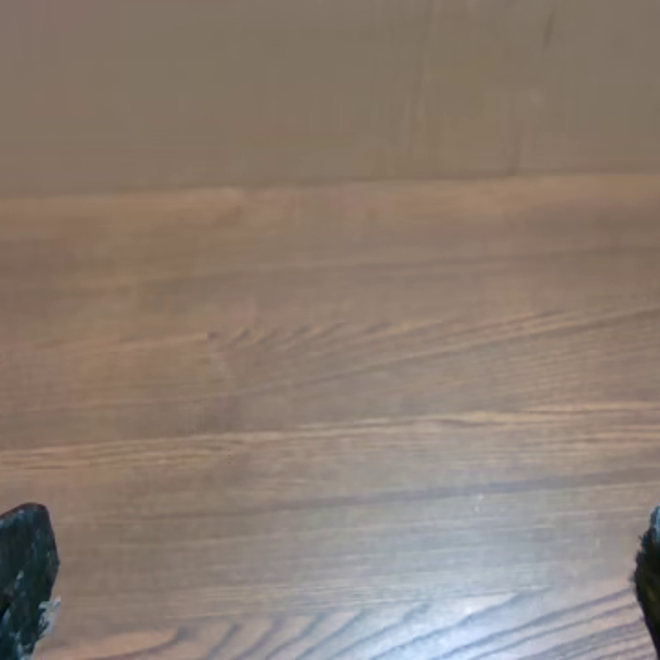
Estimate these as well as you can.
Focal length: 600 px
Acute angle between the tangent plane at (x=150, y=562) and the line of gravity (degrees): 90
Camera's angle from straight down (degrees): 41
